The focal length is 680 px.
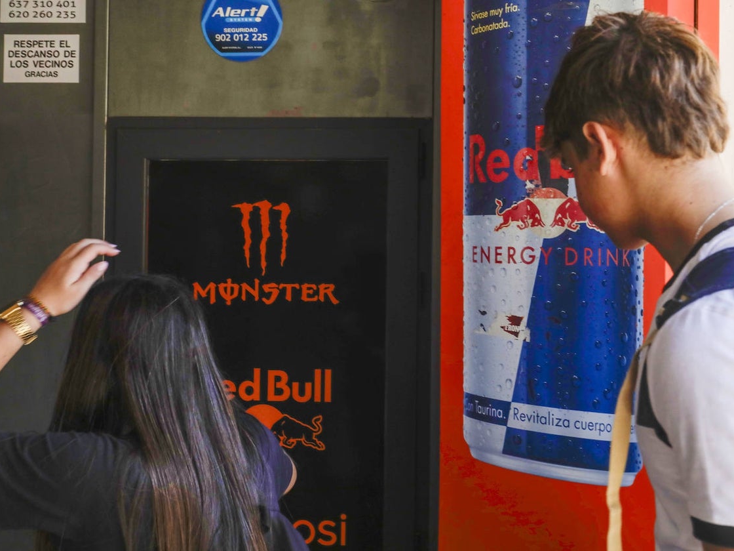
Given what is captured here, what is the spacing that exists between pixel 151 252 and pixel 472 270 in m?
1.21

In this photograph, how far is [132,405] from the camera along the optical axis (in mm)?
1044

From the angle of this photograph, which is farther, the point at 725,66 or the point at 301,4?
the point at 301,4

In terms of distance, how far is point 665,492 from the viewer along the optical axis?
0.81 meters

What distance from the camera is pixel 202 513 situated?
103 centimetres

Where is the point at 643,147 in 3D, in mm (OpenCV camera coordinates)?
(369, -170, 905)

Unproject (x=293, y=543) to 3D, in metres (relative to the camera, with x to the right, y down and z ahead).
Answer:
(-0.12, 0.43, 1.09)

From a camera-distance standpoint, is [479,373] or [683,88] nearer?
[683,88]

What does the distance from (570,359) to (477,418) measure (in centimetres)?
33

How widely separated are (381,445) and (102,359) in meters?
1.49

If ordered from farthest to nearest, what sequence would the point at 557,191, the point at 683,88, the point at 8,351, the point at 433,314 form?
the point at 433,314 → the point at 557,191 → the point at 8,351 → the point at 683,88

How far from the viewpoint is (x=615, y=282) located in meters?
1.76

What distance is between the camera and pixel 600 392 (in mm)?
1753

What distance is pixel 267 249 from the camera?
8.03 feet

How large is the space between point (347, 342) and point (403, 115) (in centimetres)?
82

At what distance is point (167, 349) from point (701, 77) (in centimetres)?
87

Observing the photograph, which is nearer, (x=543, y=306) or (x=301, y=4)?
(x=543, y=306)

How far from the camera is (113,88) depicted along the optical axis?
2465mm

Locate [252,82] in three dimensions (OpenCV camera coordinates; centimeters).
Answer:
(-40, -68, 242)

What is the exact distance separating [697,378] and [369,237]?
1779 millimetres

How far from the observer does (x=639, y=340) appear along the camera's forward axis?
1.76 meters

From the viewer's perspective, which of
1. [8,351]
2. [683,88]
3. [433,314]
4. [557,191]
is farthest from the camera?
[433,314]

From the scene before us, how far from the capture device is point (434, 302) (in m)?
2.34
